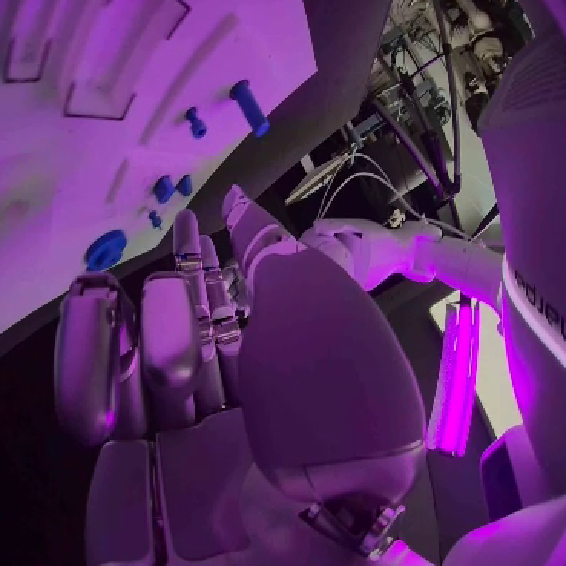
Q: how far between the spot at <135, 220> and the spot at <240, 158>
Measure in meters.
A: 0.195 meters
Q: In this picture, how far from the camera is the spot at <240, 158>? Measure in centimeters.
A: 33.4 centimeters
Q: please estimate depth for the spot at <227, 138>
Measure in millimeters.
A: 233 millimeters
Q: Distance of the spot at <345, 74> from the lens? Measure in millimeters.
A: 271 millimeters
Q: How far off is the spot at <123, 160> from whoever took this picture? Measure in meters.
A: 0.132 meters
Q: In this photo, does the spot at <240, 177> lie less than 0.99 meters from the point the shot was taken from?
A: yes
